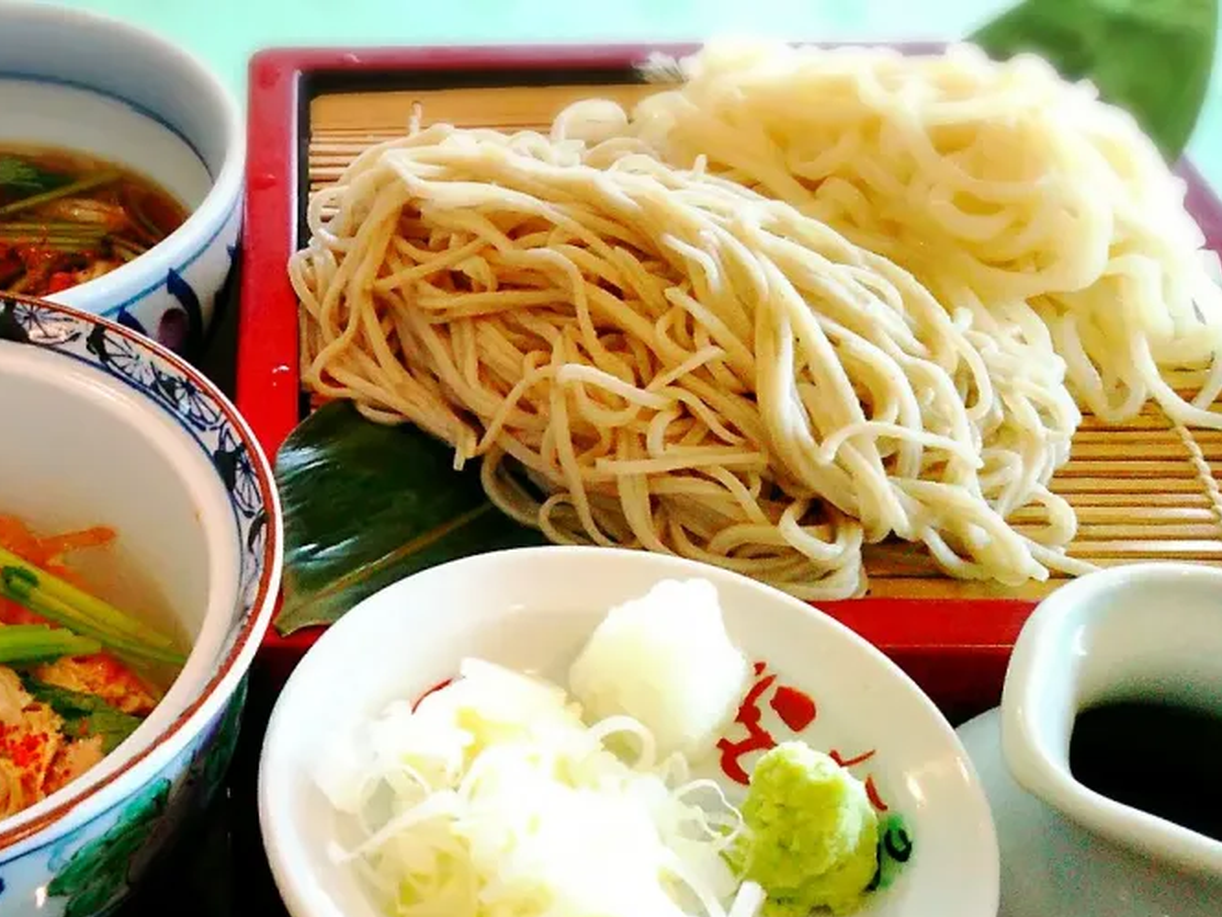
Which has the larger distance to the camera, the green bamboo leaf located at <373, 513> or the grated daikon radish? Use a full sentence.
Of the green bamboo leaf located at <373, 513> and the grated daikon radish, the one farther from the camera is the green bamboo leaf.
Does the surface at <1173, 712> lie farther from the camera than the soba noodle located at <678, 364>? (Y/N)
N.
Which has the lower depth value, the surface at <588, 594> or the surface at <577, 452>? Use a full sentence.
The surface at <588, 594> and the surface at <577, 452> differ in depth, and the closer of them is the surface at <588, 594>.
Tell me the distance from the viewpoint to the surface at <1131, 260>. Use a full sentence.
From where the picture was taken, the surface at <1131, 260> is about 13.5 inches away.
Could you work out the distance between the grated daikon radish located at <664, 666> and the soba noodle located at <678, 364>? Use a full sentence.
distance from the grated daikon radish located at <664, 666> to the soba noodle located at <678, 364> is roughly 3.6 inches
